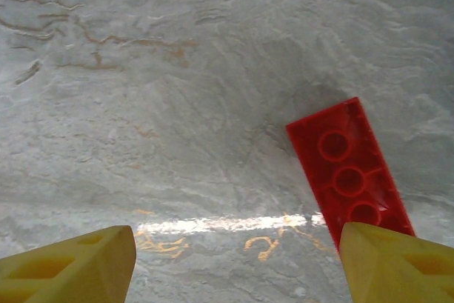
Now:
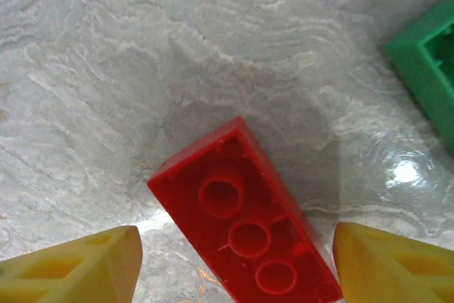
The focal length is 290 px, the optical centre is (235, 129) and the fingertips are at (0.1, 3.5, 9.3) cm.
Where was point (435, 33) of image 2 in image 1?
out of view
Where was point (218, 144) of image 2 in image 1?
[343, 105]
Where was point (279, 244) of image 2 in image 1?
[368, 191]
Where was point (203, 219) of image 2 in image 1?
[316, 158]
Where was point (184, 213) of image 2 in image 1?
[304, 151]
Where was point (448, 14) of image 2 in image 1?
out of view
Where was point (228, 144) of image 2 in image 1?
[349, 107]
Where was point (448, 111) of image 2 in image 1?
out of view
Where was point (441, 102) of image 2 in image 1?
out of view
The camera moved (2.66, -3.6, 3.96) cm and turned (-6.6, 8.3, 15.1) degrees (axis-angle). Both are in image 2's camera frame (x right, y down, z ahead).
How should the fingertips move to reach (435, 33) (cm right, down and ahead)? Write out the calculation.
Same point in image 1: out of view, so can't triangulate
Estimated depth ≈ 7.8 cm
Right of the camera = (x - centre x) × depth / focal length = (435 - 235) × 7.8 / 290 = 5.4 cm
Down from the camera = (y - centre y) × depth / focal length = (33 - 129) × 7.8 / 290 = -2.6 cm
From the fingertips = (right, down, depth) - fingertips = (5.4, -2.6, 7.8) - (0.1, 3.5, 9.3) = (5.3, -6.1, -1.5) cm
Between the fingers? no
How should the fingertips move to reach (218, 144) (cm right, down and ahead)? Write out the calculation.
Same point in image 1: (343, 105)
Lens distortion: small
Without the rotation = (343, 105) rotated by (6.6, -8.3, -15.1) degrees = (286, 51)
Parallax in y = 51 - 144 = -93 px
Pixels from centre = 51 - 129 = -78 px
Depth = (focal length × move down - pixels from centre × move ahead) / parallax = (290 × (-3.6) - (-78) × 3.96) / (-93) = (-1044 - (-308.88)) / (-93) = -735.12 / (-93) = 7.9 cm
Right of the camera = (x - centre x) × depth / focal length = (218 - 235) × 7.9 / 290 = -0.5 cm
Down from the camera = (y - centre y) × depth / focal length = (144 - 129) × 7.9 / 290 = 0.4 cm
From the fingertips = (right, down, depth) - fingertips = (-0.5, 0.4, 7.9) - (0.1, 3.5, 9.3) = (-0.6, -3.1, -1.4) cm
Between the fingers? no
